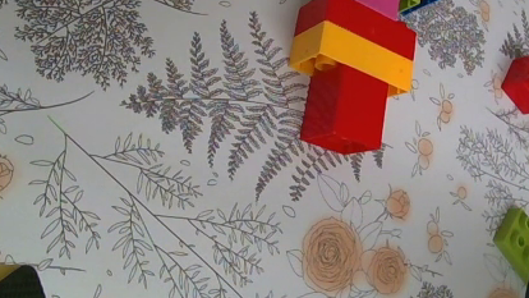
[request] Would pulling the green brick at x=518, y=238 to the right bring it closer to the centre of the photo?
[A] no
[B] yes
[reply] A
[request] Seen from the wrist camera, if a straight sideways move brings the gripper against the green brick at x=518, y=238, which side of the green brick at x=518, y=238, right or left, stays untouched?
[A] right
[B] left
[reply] A
